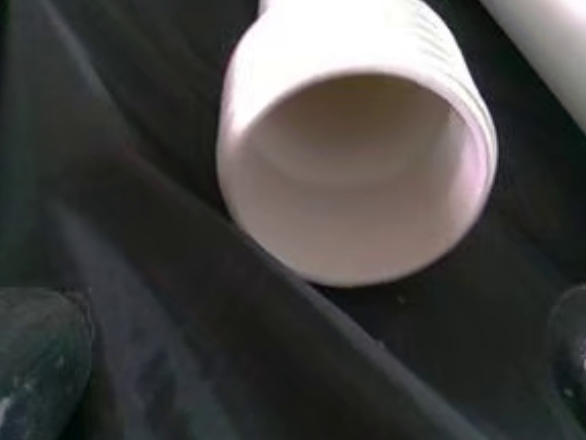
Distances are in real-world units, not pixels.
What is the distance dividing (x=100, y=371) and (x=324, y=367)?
3.2 cm

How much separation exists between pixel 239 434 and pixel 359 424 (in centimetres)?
1.5

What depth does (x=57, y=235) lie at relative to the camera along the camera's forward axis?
5.31 inches

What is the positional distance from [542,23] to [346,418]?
0.132 meters

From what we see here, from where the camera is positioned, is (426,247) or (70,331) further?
(426,247)

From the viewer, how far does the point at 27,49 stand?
0.177 meters

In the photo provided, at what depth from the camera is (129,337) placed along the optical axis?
11.8 cm

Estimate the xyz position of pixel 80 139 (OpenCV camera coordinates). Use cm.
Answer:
(-4.1, -1.6, 15.7)

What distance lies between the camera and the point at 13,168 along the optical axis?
149 mm

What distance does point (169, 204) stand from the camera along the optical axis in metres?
0.146

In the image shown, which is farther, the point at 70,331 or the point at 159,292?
the point at 159,292

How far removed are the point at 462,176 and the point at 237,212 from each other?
0.039m

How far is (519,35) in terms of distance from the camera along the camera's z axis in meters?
0.212

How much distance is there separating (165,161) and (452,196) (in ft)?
0.189

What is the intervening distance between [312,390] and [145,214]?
0.053 m

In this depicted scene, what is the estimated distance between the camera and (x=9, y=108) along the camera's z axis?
162 millimetres

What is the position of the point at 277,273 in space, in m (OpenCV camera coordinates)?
(-0.003, 0.009, 0.130)

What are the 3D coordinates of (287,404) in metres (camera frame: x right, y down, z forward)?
(-0.001, 0.024, 0.104)

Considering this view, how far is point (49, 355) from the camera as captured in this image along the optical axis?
0.085 metres

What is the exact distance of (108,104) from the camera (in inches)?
6.76
